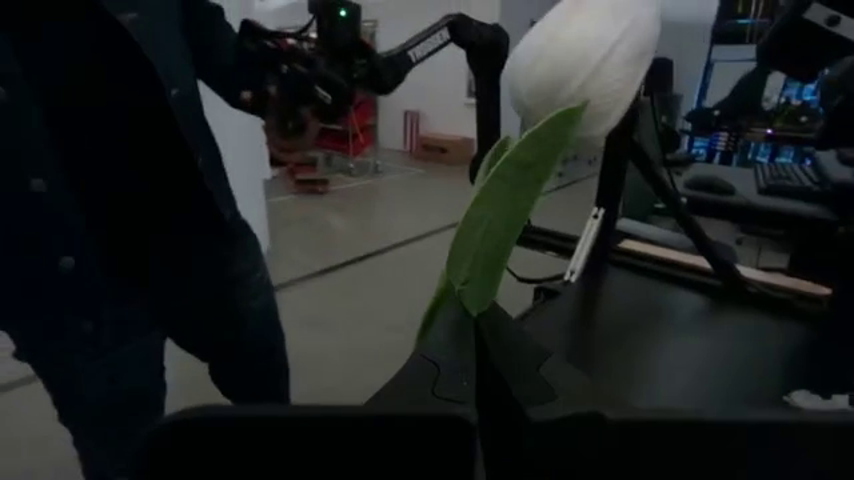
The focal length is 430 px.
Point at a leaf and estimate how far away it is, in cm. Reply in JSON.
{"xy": [490, 227], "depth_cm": 9.8}
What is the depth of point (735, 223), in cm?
110.3
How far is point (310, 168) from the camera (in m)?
4.60
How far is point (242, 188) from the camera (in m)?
2.82
